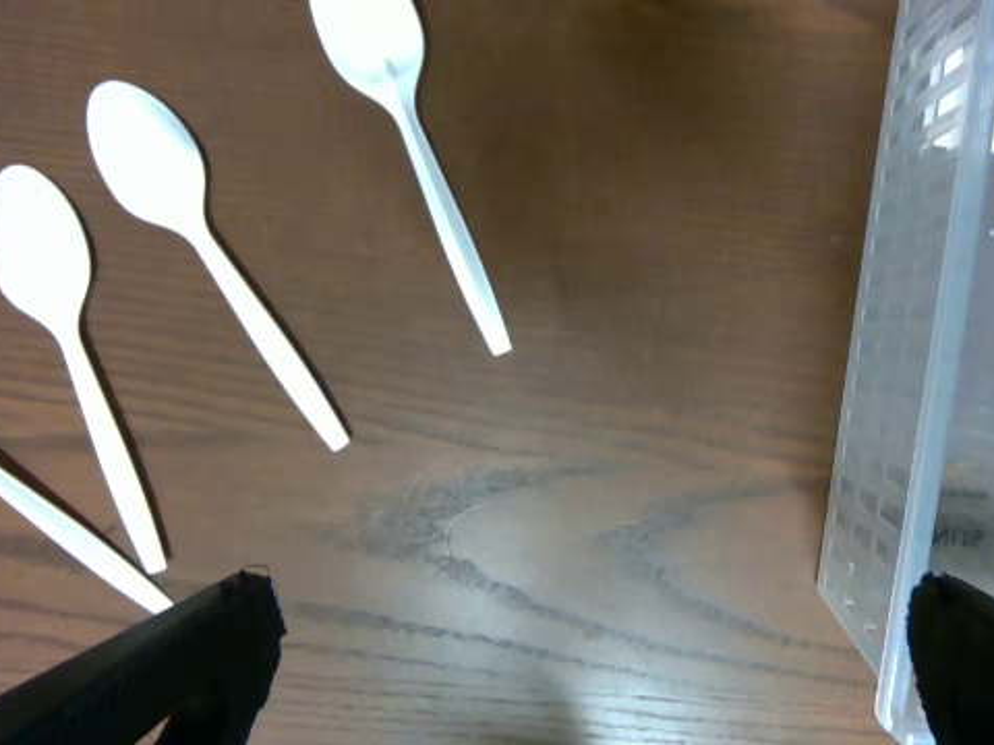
In the wrist cam view, is the white spoon at pixel (32, 224) up or down from where the gripper points, and by how much?
=> up: 1.0 centimetres
What's the distance from my viewpoint to the white spoon at pixel (32, 224)?
=> about 26.1 centimetres
Should the hand be moved left or right to match up with the white spoon at pixel (32, 224)?
=> left
